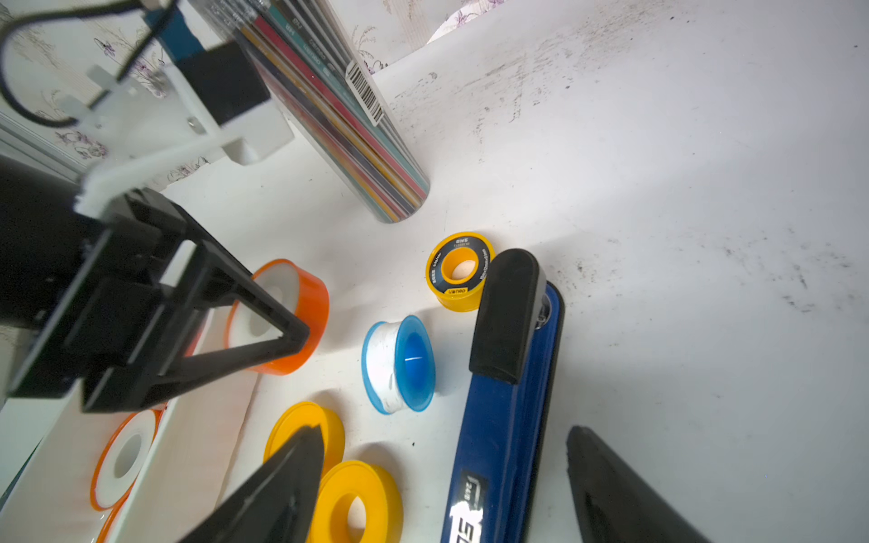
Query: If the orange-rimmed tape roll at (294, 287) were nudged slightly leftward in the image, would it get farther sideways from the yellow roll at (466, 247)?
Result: yes
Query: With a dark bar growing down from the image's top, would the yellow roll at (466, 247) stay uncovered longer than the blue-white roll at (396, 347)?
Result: no
